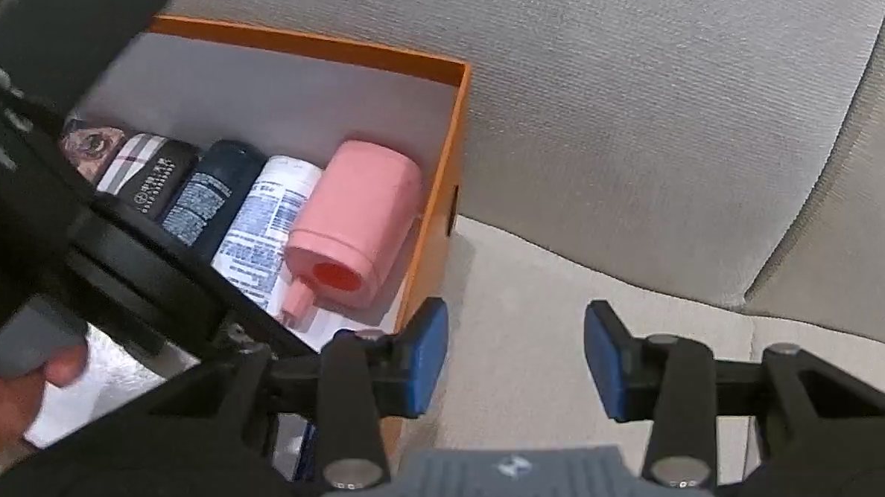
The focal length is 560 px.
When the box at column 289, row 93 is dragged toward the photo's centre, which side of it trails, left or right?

Left.

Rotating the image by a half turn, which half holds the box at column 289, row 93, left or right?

Right.

